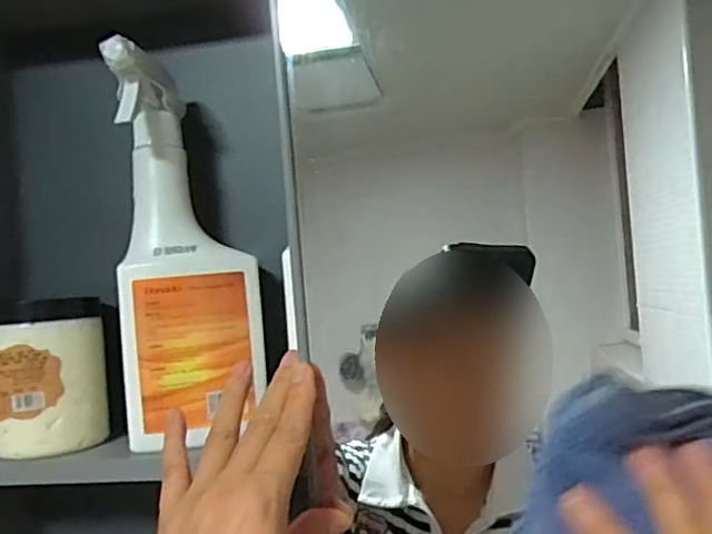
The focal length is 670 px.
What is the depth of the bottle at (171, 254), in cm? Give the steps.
Opposite edges: (129, 39), (158, 452)
Physical span ~ 26.9 cm
Span in pixels = sqrt((158 - 129)**2 + (452 - 39)**2) = 414 px
Depth = focal length * physical span / span in pixels = 670 * 26.9 / 414 = 43.5 cm
